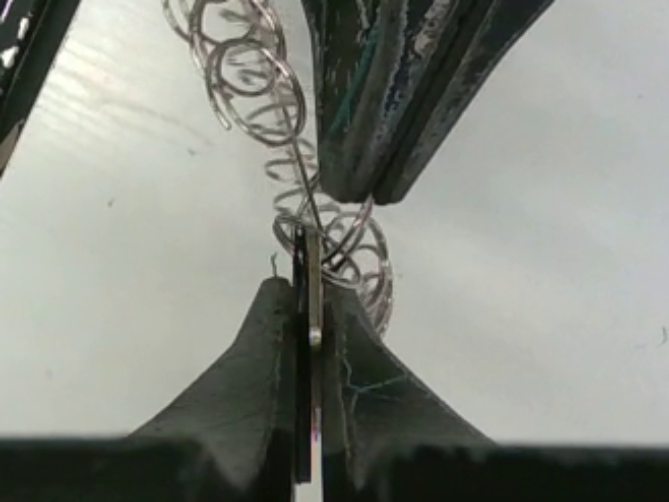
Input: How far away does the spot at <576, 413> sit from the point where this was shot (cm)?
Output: Around 39.7 centimetres.
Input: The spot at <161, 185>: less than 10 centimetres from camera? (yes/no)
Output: No.
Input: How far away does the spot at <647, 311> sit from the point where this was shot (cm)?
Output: Around 38.3 centimetres.
